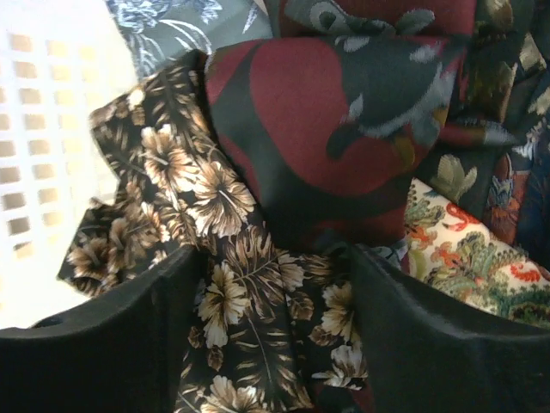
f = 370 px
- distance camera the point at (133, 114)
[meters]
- Depth: 0.135 m.
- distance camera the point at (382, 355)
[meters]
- Depth: 0.104 m.
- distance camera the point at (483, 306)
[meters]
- Depth: 0.118 m.
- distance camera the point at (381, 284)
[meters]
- Depth: 0.105 m.
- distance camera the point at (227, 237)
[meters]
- Depth: 0.124 m.
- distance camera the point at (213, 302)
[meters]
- Depth: 0.129 m.
